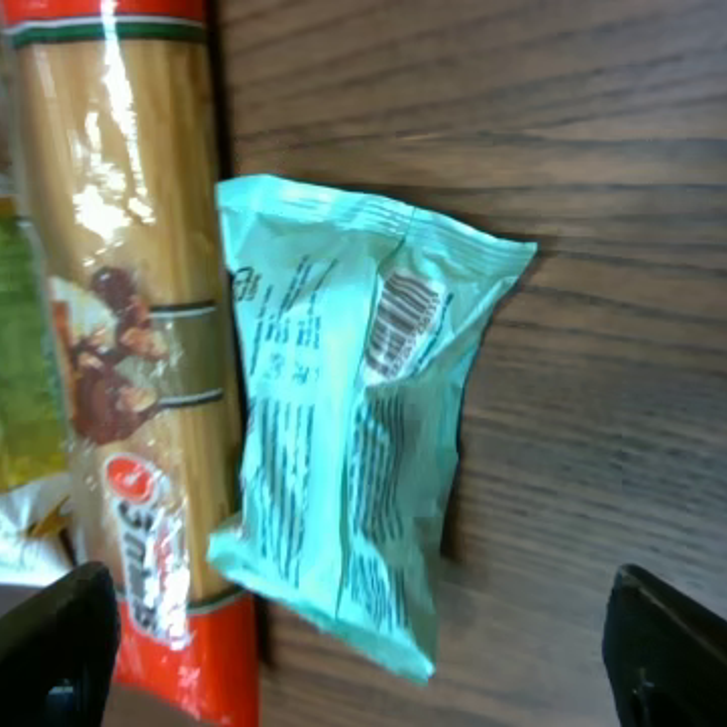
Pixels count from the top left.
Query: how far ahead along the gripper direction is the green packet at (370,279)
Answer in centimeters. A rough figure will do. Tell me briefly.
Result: Still 8 centimetres.
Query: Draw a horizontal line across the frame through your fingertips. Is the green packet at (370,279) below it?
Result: No.
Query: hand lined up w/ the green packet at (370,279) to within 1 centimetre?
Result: No.
